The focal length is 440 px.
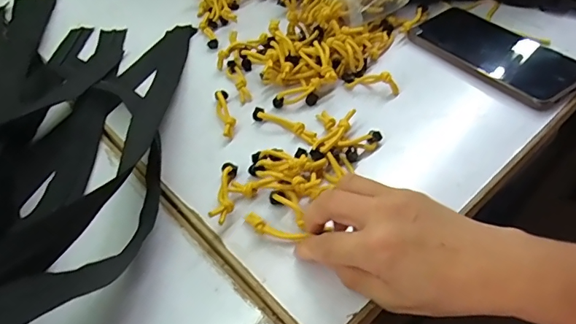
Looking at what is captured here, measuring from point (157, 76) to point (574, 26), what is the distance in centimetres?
44.5

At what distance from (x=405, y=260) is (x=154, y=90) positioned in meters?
0.318

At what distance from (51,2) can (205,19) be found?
0.851ft

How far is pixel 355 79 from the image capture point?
1.389 feet

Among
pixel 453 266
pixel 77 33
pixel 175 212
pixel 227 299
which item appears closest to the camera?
pixel 453 266

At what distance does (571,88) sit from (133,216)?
38.3 centimetres

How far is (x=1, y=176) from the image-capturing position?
1.060ft

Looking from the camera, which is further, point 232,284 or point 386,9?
point 386,9

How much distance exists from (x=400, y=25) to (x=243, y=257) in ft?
1.045

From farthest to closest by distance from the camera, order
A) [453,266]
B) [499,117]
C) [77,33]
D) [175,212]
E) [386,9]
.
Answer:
[77,33], [386,9], [499,117], [175,212], [453,266]

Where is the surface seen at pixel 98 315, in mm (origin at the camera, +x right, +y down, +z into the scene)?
(-126, 102, 290)

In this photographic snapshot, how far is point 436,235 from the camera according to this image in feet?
0.798

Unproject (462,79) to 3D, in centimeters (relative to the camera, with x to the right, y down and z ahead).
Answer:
(16.9, -8.0, 42.1)

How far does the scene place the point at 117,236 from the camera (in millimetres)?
335

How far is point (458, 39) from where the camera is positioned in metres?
0.462

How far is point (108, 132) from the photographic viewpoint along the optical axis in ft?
1.368

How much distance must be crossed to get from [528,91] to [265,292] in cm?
28.3

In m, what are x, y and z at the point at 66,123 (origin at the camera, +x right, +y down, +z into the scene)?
(-0.220, -0.038, 0.434)

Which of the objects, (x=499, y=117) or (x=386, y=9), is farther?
(x=386, y=9)

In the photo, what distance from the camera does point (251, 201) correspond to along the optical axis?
0.340m

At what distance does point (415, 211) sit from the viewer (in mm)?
251

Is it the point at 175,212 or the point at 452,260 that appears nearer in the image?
the point at 452,260

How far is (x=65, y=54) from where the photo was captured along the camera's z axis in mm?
508
